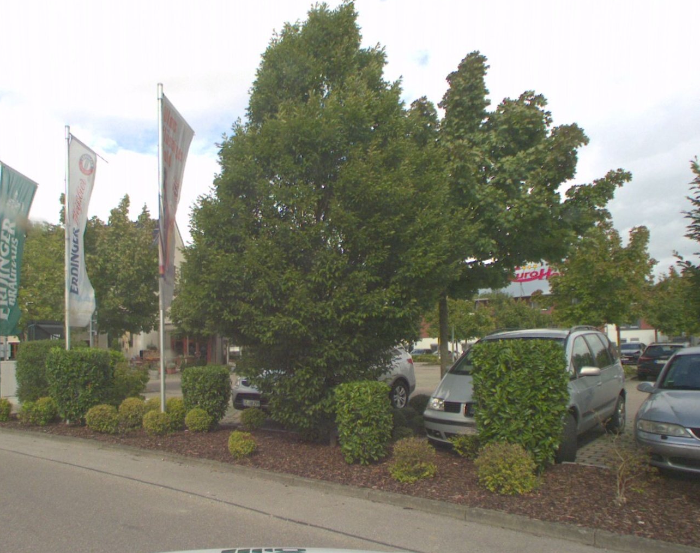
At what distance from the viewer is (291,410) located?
6904 millimetres

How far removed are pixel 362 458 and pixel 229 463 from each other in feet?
5.27

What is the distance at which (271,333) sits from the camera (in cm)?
617

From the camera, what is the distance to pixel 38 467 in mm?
6464

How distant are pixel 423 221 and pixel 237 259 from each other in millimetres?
2338

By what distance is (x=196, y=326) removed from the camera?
32676 millimetres

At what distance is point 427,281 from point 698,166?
300cm

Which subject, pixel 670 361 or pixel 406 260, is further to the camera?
pixel 670 361

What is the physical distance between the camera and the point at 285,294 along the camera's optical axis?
610 centimetres

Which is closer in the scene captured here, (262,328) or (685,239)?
(685,239)

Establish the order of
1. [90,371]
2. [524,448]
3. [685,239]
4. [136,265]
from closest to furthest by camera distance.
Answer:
[685,239], [524,448], [90,371], [136,265]

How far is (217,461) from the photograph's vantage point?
5972 millimetres

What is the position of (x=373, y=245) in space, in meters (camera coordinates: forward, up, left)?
(6.68, 0.35, -0.23)

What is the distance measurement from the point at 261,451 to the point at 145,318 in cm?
1257

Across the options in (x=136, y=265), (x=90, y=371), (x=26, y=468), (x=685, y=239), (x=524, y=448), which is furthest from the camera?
(x=136, y=265)

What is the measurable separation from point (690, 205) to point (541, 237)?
17.4 feet

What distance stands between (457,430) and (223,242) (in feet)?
12.5

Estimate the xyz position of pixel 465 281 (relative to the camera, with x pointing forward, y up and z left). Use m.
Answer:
(11.39, -0.16, -2.21)

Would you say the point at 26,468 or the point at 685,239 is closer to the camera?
the point at 685,239

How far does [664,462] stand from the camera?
5.79 meters

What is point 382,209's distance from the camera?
6.41 metres

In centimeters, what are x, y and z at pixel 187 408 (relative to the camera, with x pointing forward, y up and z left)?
(973, -252, 320)

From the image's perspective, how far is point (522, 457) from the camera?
210 inches
